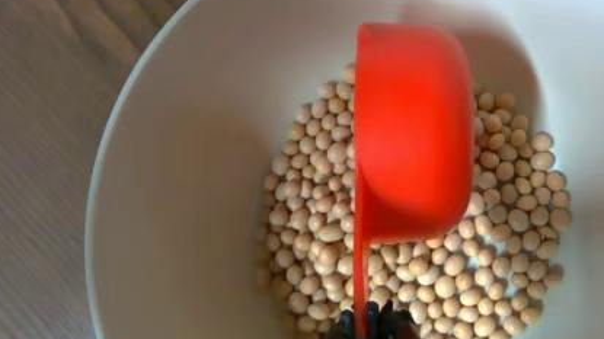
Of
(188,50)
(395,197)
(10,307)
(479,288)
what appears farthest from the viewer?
(10,307)

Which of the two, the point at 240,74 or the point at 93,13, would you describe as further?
the point at 93,13

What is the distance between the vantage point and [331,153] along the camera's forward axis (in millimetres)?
177

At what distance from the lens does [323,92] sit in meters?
0.18

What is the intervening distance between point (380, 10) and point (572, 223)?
98 millimetres

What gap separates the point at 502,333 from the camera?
0.515 feet

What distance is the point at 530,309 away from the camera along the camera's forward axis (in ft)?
0.51

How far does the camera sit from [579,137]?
146mm

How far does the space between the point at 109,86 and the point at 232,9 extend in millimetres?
147

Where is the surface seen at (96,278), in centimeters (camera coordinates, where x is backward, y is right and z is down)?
(-13.3, -5.5, 3.0)

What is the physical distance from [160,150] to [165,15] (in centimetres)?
13.4

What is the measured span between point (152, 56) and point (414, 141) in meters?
0.07

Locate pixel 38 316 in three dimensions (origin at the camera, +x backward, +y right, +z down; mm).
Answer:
(-257, -135, 76)

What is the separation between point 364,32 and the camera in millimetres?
127

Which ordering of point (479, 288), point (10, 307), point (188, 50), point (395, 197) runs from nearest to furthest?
point (395, 197) → point (188, 50) → point (479, 288) → point (10, 307)

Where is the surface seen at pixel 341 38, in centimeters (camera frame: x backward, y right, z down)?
(-16.3, 1.4, -4.5)

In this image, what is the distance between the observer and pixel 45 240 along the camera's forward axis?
26.1 cm

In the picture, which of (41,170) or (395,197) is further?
(41,170)

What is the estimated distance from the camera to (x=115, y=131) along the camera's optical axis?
136 mm

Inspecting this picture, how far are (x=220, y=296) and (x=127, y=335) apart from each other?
3.8cm

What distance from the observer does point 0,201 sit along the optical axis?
0.27m

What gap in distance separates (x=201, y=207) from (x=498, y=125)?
108 millimetres
